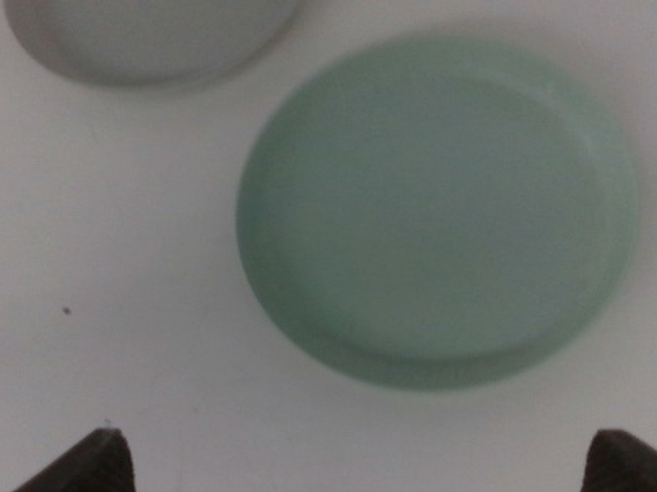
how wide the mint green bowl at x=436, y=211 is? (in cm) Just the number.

18.5

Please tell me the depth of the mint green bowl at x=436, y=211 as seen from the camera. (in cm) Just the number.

35.7

